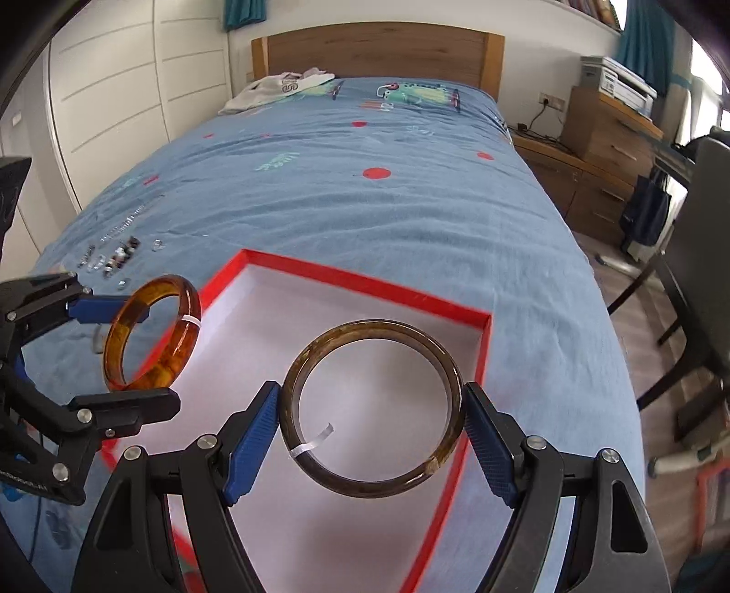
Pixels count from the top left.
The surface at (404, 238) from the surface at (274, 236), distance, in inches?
5.4 in
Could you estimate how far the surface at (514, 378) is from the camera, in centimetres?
17.3 cm
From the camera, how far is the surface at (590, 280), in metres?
0.251 m
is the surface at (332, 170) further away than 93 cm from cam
nope
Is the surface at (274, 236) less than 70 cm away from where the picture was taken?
yep
